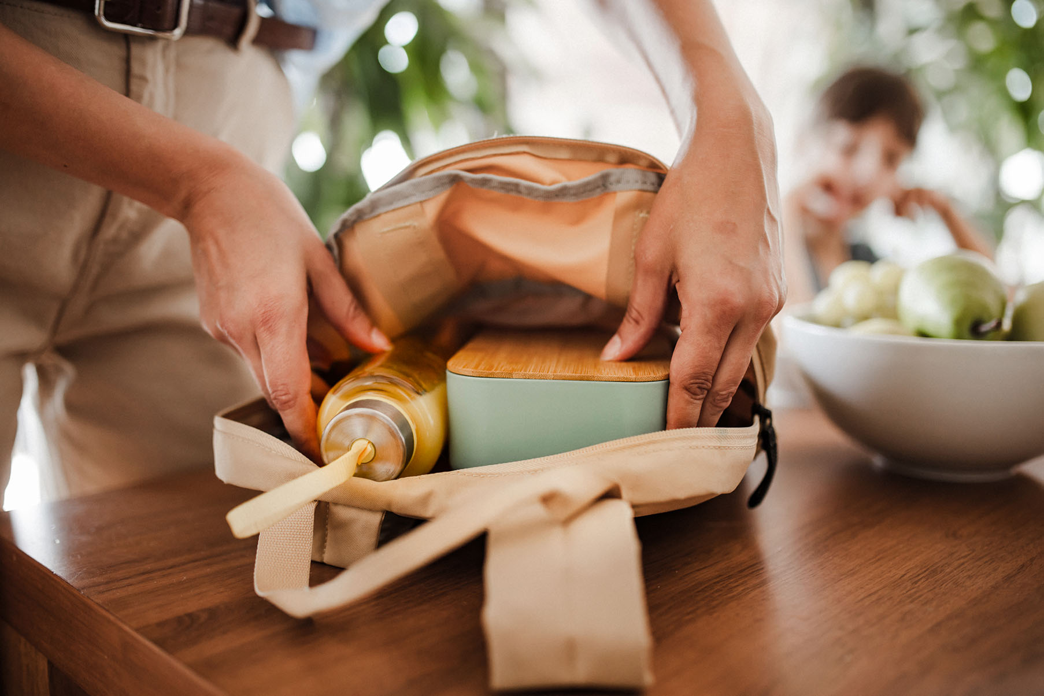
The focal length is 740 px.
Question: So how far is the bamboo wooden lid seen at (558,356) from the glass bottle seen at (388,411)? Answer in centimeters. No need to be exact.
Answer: 11

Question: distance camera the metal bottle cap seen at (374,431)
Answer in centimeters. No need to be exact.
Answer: 39

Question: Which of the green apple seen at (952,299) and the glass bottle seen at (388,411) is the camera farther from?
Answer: green apple

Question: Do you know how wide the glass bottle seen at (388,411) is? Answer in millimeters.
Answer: 66

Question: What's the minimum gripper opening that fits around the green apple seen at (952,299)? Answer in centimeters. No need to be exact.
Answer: 8

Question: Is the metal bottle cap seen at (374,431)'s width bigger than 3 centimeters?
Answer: Yes.

